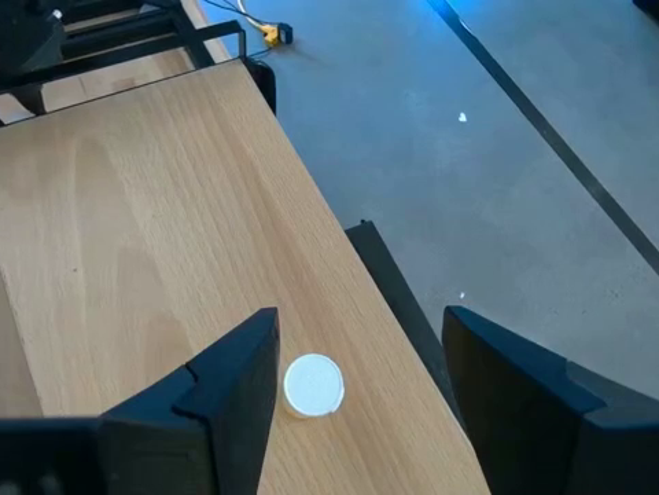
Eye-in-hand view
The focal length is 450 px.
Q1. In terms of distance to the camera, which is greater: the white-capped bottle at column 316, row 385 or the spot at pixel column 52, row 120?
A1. The spot at pixel column 52, row 120

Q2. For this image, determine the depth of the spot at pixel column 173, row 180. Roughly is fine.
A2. Roughly 29 centimeters

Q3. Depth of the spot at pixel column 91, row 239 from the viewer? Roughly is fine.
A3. Roughly 27 centimeters

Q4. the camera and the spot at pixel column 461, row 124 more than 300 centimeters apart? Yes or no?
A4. No

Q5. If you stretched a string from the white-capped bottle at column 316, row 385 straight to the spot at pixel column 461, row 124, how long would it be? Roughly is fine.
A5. Roughly 167 centimeters

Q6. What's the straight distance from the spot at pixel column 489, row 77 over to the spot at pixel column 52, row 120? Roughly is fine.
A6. Roughly 184 centimeters

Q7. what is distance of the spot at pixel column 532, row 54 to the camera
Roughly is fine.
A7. Roughly 191 centimeters

